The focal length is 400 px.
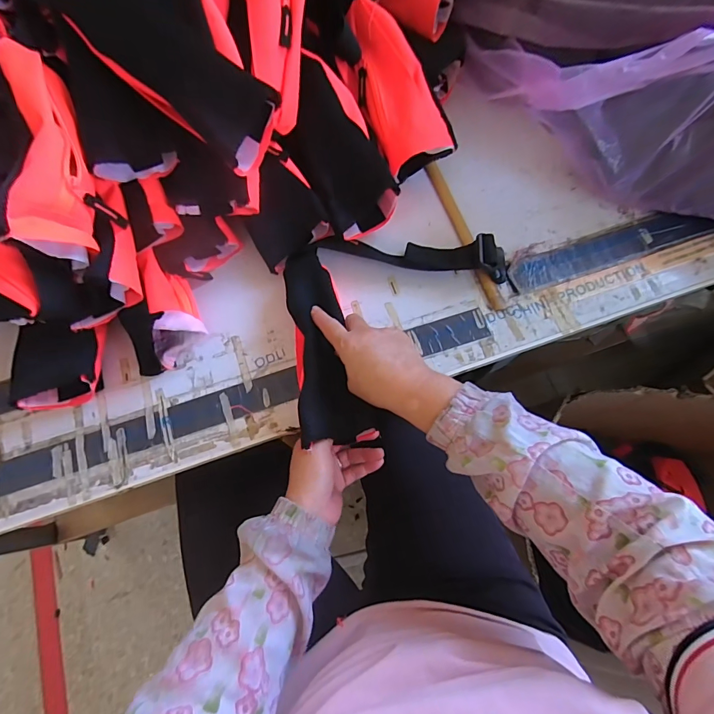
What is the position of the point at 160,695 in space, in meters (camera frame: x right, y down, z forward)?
(-0.141, 0.243, 0.285)

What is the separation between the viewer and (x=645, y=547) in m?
0.25

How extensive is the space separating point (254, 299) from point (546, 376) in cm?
103.9

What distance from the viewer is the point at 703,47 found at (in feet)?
1.21

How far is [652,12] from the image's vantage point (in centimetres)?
43.7

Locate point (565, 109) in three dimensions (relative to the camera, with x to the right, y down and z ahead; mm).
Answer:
(225, -266, 426)

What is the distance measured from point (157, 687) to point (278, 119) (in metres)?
0.55

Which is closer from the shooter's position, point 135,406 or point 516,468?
point 516,468

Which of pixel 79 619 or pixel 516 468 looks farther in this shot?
pixel 79 619

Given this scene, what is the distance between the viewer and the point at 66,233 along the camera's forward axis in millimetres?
379

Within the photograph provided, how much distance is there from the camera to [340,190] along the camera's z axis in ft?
1.63

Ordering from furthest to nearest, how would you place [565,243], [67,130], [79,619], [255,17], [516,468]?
[79,619]
[565,243]
[255,17]
[67,130]
[516,468]

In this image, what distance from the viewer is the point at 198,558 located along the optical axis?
500 millimetres

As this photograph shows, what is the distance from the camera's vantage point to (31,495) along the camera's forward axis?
44.3 centimetres

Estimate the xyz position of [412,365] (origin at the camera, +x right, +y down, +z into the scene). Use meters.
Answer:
(0.054, 0.008, 0.382)

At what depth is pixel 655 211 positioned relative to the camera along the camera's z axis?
50.9 cm

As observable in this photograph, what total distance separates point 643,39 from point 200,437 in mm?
684

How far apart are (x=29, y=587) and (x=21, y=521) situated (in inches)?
36.35

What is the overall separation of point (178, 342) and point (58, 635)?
43.10 inches

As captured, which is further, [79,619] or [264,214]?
[79,619]

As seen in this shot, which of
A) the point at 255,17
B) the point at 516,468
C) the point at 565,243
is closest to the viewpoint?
the point at 516,468

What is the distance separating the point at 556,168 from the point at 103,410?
0.66 metres

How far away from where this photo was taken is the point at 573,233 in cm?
51.0
